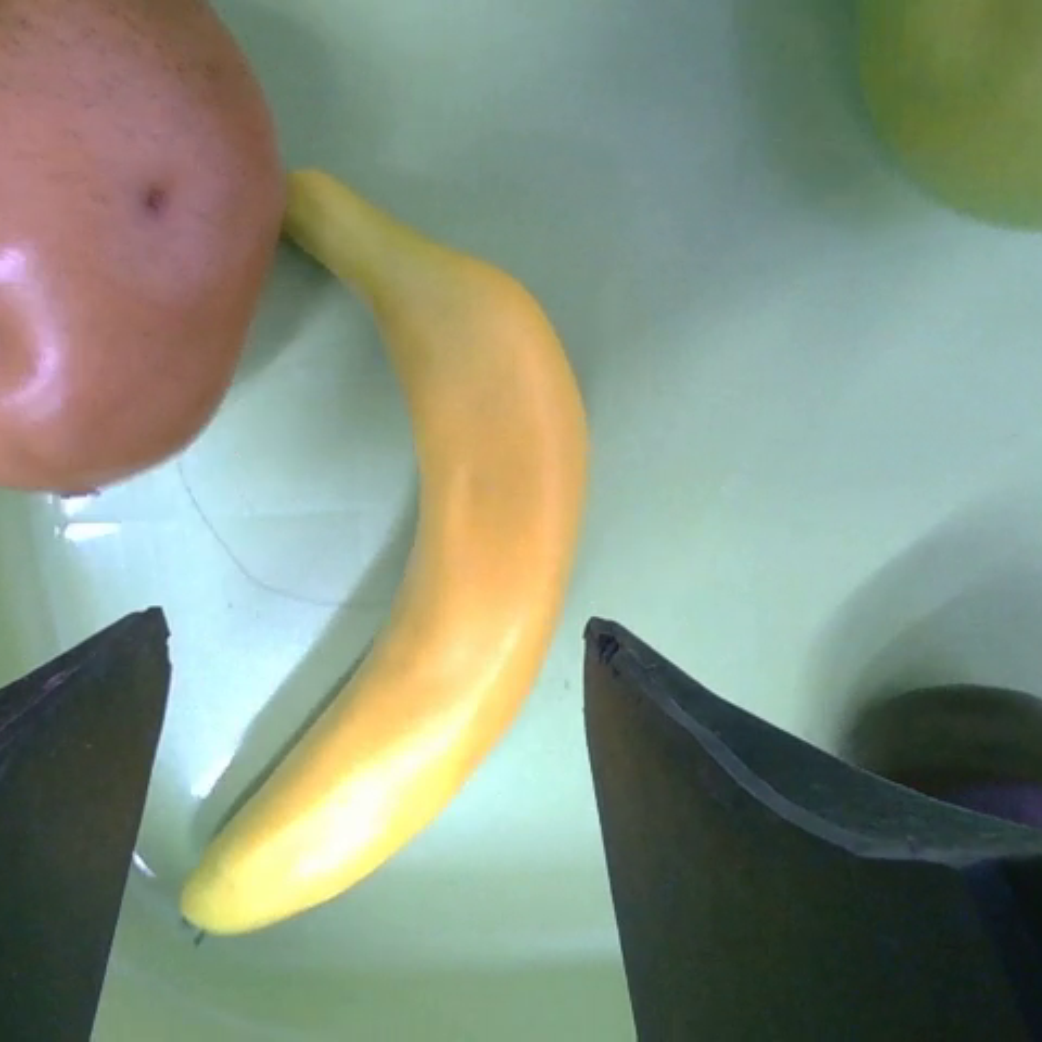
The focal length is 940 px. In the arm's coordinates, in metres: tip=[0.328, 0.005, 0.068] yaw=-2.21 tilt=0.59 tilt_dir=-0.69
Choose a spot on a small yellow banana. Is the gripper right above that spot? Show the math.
Small yellow banana: at (400, 739)
Spot straight below the gripper: (373, 532)
Error right in the image ≈ 0.004 m
Error up in the image ≈ -0.031 m
Image right, in the arm's axes = (cos(yaw), sin(yaw)) = (cos(-2.21), sin(-2.21)) = (-0.597, -0.803)
Image up, in the arm's axes = (-sin(yaw), cos(yaw)) = (0.803, -0.597)
Move = error right × image right + error up × image up = 0.004 × (-0.597, -0.803) + (-0.031) × (0.803, -0.597) = (-0.027, 0.015) m
Target = tip + move = (0.328, 0.005) + (-0.027, 0.015) = (0.301, 0.020) m
Length of the move = √((-0.027)² + 0.015²) = 0.031 m
Lined up (within 0.02 m)? 0.031 ≥ 0.02, so no
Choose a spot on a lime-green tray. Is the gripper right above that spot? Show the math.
Lime-green tray: at (949, 472)
Spot straight below the gripper: (373, 532)
Error right in the image ≈ 0.125 m
Error up in the image ≈ 0.012 m
Image right, in the arm's axes = (cos(yaw), sin(yaw)) = (cos(-2.21), sin(-2.21)) = (-0.597, -0.803)
Image up, in the arm's axes = (-sin(yaw), cos(yaw)) = (0.803, -0.597)
Move = error right × image right + error up × image up = 0.125 × (-0.597, -0.803) + 0.012 × (0.803, -0.597) = (-0.065, -0.108) m
Target = tip + move = (0.328, 0.005) + (-0.065, -0.108) = (0.263, -0.103) m
Length of the move = √((-0.065)² + (-0.108)²) = 0.126 m
Lined up (within 0.02 m)? 0.126 ≥ 0.02, so no
